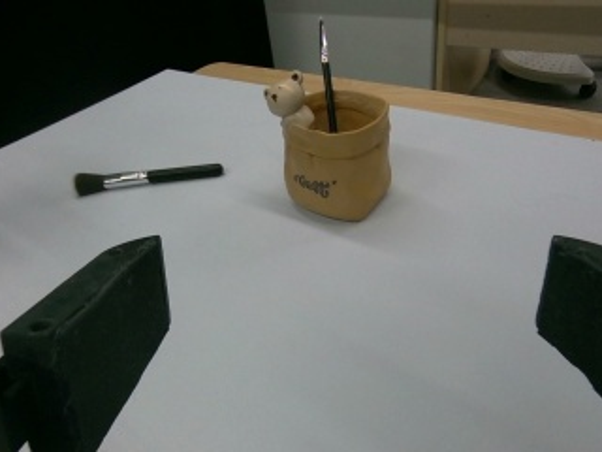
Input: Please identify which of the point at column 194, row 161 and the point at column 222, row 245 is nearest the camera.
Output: The point at column 222, row 245
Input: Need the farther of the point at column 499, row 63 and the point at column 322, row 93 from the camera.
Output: The point at column 499, row 63
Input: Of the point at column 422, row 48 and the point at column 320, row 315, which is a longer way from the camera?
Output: The point at column 422, row 48
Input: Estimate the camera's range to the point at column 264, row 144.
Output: 43.1 cm
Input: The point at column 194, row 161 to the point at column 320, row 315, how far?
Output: 24.5 cm
